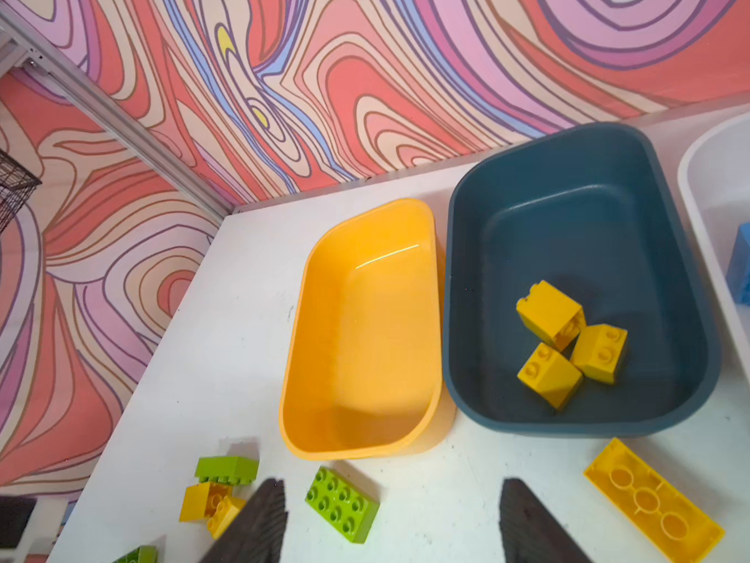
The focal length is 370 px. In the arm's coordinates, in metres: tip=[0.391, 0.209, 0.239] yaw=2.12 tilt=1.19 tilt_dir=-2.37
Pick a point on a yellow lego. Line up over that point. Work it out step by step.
Yellow lego: at (675, 525)
Going straight down, the gripper lands at: (549, 558)
Offset right in the picture ≈ 0.076 m
Offset up in the picture ≈ 0.011 m
Picture right, in the arm's axes = (cos(yaw), sin(yaw)) = (cos(2.12), sin(2.12)) = (-0.522, 0.853)
Picture up, in the arm's axes = (-sin(yaw), cos(yaw)) = (-0.853, -0.522)
Move = offset right × picture right + offset up × picture up = 0.076 × (-0.522, 0.853) + 0.011 × (-0.853, -0.522) = (-0.049, 0.059) m
Goal = tip + move = (0.391, 0.209) + (-0.049, 0.059) = (0.342, 0.268) m
Length of the move = √((-0.049)² + 0.059²) = 0.077 m
Lined up already (within 0.02 m)? 0.077 ≥ 0.02, so no
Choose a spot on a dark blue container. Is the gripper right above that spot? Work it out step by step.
Dark blue container: at (560, 212)
Going straight down, the gripper lands at: (549, 558)
Offset right in the picture ≈ 0.085 m
Offset up in the picture ≈ 0.261 m
Picture right, in the arm's axes = (cos(yaw), sin(yaw)) = (cos(2.12), sin(2.12)) = (-0.522, 0.853)
Picture up, in the arm's axes = (-sin(yaw), cos(yaw)) = (-0.853, -0.522)
Move = offset right × picture right + offset up × picture up = 0.085 × (-0.522, 0.853) + 0.261 × (-0.853, -0.522) = (-0.267, -0.064) m
Goal = tip + move = (0.391, 0.209) + (-0.267, -0.064) = (0.124, 0.145) m
Length of the move = √((-0.267)² + (-0.064)²) = 0.275 m
Lined up (within 0.02 m)? 0.275 ≥ 0.02, so no
